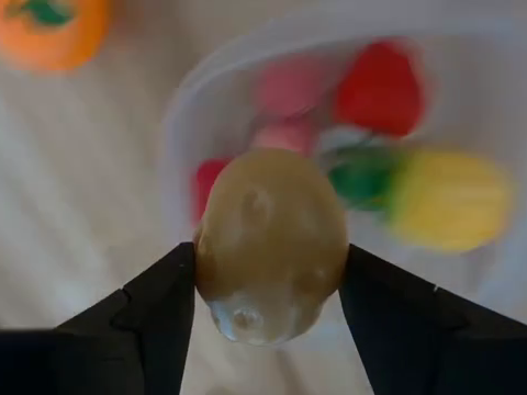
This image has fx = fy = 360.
With pixel rows counted downward from the top edge, which has the smaller row number, the orange toy fruit at 45,33 or the red toy strawberry at 381,94?
Options: the orange toy fruit | the red toy strawberry
=> the orange toy fruit
To hold on to the orange toy fruit at 45,33 for as long as possible while panning, which way should the camera go, right or left?
Options: right | left
=> left
With left and right reversed by mistake, which of the red toy strawberry at 381,94 or the orange toy fruit at 45,33 would be picked as 'the one on the right'?
Options: the red toy strawberry | the orange toy fruit
=> the orange toy fruit
